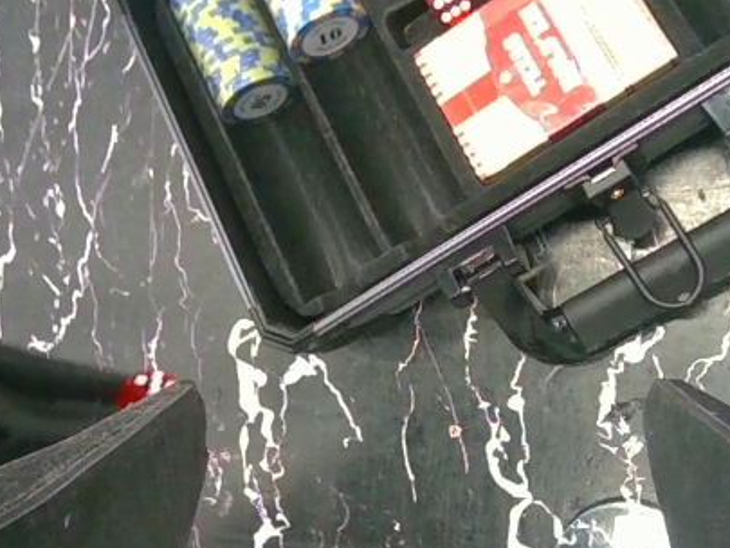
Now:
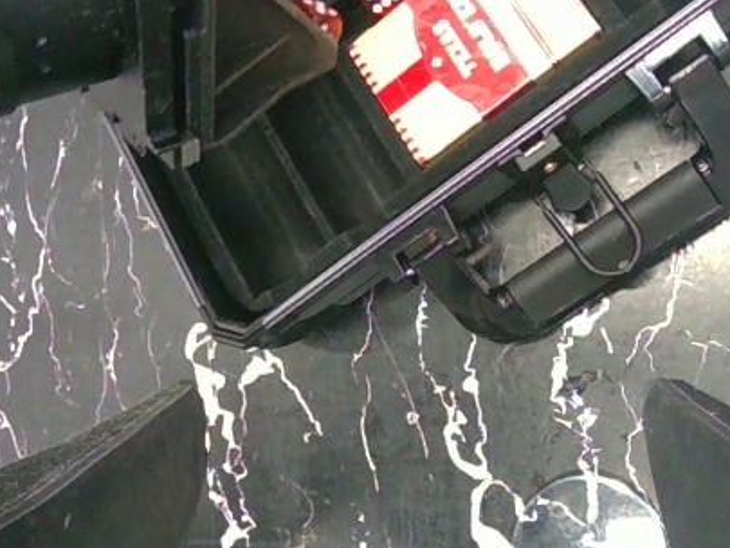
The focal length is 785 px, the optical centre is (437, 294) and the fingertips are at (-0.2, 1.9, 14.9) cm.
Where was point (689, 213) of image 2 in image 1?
out of view
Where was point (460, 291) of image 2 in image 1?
[512, 308]
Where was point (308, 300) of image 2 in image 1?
[361, 310]
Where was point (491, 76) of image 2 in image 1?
[560, 96]
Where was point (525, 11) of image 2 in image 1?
[600, 32]
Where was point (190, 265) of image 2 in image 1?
[240, 262]
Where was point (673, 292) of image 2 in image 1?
out of view
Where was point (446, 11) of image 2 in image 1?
[517, 26]
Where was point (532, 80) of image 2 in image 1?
[602, 103]
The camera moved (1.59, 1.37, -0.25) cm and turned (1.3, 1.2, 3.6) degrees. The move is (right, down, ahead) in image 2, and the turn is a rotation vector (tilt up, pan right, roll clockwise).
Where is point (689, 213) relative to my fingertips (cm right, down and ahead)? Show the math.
Same point in image 1: out of view, so can't triangulate
Depth by eye ≈ 30.3 cm
Right of the camera = (x − centre x) × depth ÷ focal length = (689 − 437) × 30.3 ÷ 785 = 9.7 cm
Down from the camera = (y − centre y) × depth ÷ focal length = (213 − 294) × 30.3 ÷ 785 = -3.1 cm
From the fingertips = (right, down, depth) − fingertips = (9.7, -3.1, 30.3) − (-0.2, 1.9, 14.9) = (9.9, -5.0, 15.4) cm
Between the fingers? no
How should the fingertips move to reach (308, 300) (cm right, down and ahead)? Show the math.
Same point in image 1: (361, 310)
Lens distortion: small
Without the rotation = (361, 310) rotated by (-1.3, -1.2, -3.6) degrees = (346, 333)
Parallax in x = 346 − 308 = 38 px
Pixels from centre = 346 − 437 = -91 px
Depth = (focal length × move right − pixels from centre × move ahead) ÷ parallax = (785 × 1.59 − (-91) × (-0.25)) ÷ 38 = (1248.15 − 22.75) ÷ 38 = 1225.4 ÷ 38 = 32.2 cm
Right of the camera = (x − centre x) × depth ÷ focal length = (308 − 437) × 32.2 ÷ 785 = -5.3 cm
Down from the camera = (y − centre y) × depth ÷ focal length = (300 − 294) × 32.2 ÷ 785 = 0.2 cm
From the fingertips = (right, down, depth) − fingertips = (-5.3, 0.2, 32.2) − (-0.2, 1.9, 14.9) = (-5.1, -1.7, 17.3) cm
Between the fingers? no
